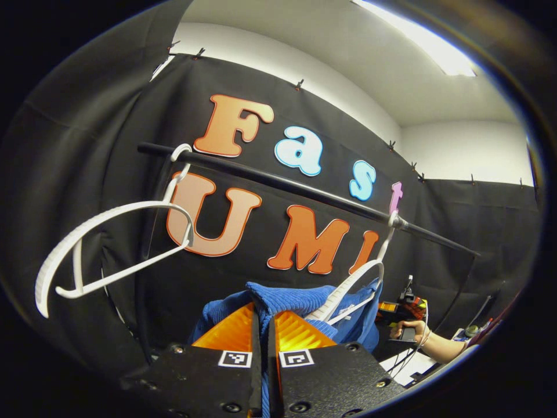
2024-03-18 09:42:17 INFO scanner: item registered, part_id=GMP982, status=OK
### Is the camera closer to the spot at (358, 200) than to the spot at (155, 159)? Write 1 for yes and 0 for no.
0

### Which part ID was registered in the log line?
GMP982

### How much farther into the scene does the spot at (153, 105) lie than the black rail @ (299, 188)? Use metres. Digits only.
0.264

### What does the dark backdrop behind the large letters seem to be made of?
It seems to be made of black fabric.

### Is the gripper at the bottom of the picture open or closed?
Closed

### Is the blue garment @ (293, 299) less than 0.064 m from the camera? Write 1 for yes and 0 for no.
0

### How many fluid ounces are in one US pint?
16 fluid ounces

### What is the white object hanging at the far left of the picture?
A clothes hanger

